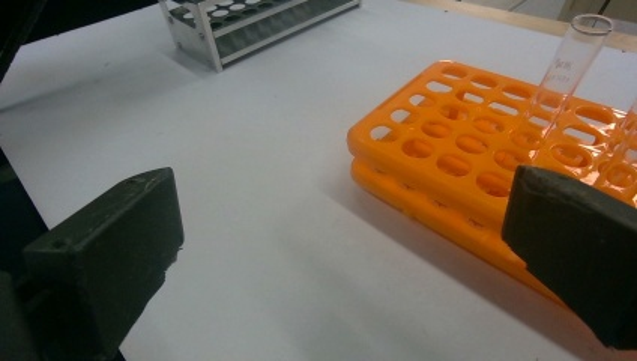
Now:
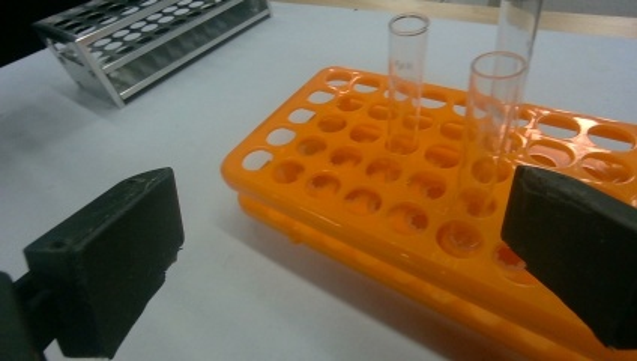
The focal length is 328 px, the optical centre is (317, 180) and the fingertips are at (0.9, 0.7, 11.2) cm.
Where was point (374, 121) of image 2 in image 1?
[496, 115]
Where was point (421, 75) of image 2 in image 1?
[581, 76]
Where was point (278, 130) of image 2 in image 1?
[400, 110]
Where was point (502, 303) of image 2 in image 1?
out of view
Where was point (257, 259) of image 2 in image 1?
[364, 226]
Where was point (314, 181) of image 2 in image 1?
[443, 160]
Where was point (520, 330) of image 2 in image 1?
out of view
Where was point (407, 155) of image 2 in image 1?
[535, 150]
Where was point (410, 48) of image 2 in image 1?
[585, 47]
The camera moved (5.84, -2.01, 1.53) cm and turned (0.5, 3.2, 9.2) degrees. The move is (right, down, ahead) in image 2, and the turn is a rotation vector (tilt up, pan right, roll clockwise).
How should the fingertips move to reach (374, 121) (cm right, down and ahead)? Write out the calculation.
In image 1: (496, 115)
Lens distortion: small
With the camera's turn undone = (496, 115) rotated by (-0.5, -3.2, -9.2) degrees = (461, 94)
Disparity in x = 461 - 374 = 87 px
Pixels from centre = 461 - 317 = 144 px
Depth = (focal length · move right - pixels from centre · move ahead) / disparity = (328 · 5.84 - 144 · 1.53) / 87 = (1915.52 - 220.32) / 87 = 1695.2 / 87 = 19.5 cm
Right of the camera = (x - centre x) · depth / focal length = (374 - 317) · 19.5 / 328 = 3.4 cm
Down from the camera = (y - centre y) · depth / focal length = (121 - 180) · 19.5 / 328 = -3.5 cm
Offset = (right, down, depth) - fingertips = (3.4, -3.5, 19.5) - (0.9, 0.7, 11.2) = (2.5, -4.2, 8.3) cm
Would the fingertips close on that exact spot? no
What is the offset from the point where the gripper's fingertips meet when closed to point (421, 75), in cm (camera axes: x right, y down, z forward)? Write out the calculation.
In image 1: (581, 76)
Lens distortion: small
With the camera's turn undone = (581, 76) rotated by (-0.5, -3.2, -9.2) degrees = (533, 46)
Disparity in x = 533 - 421 = 112 px
Pixels from centre = 533 - 317 = 216 px
Depth = (focal length · move right - pixels from centre · move ahead) / disparity = (328 · 5.84 - 216 · 1.53) / 112 = (1915.52 - 330.48) / 112 = 1585.04 / 112 = 14.2 cm
Right of the camera = (x - centre x) · depth / focal length = (421 - 317) · 14.2 / 328 = 4.5 cm
Down from the camera = (y - centre y) · depth / focal length = (75 - 180) · 14.2 / 328 = -4.5 cm
Offset = (right, down, depth) - fingertips = (4.5, -4.5, 14.2) - (0.9, 0.7, 11.2) = (3.6, -5.2, 3.0) cm
Would the fingertips close on that exact spot? no
